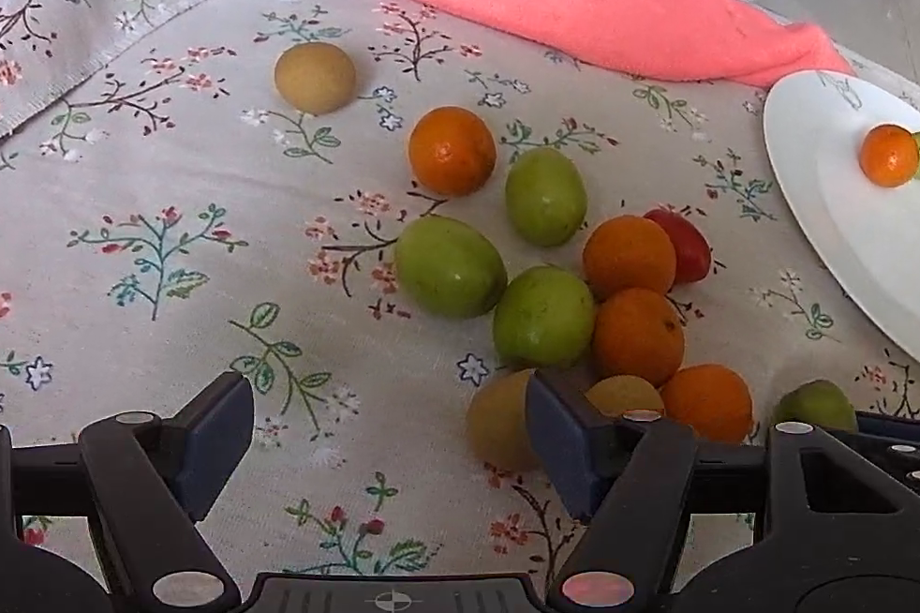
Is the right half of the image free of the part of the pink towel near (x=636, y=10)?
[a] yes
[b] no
[b]

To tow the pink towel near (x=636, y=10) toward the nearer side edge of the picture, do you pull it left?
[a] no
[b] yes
[a]

